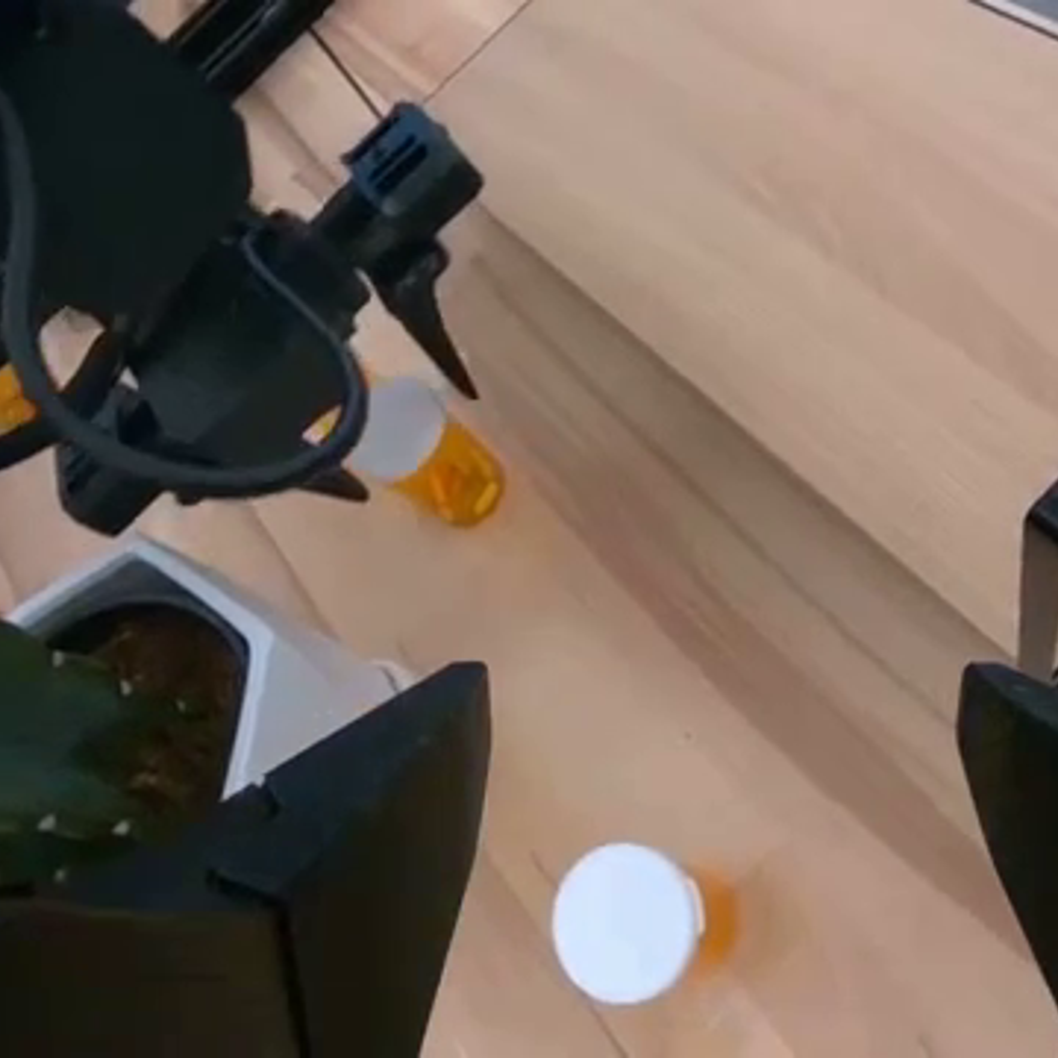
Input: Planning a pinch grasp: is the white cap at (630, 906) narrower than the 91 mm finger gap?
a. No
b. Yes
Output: b
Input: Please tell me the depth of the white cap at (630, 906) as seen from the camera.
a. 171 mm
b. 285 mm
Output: b
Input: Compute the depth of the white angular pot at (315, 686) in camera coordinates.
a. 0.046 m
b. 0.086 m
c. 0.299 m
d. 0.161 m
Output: c
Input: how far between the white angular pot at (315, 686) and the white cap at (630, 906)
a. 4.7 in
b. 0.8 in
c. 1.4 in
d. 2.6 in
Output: a
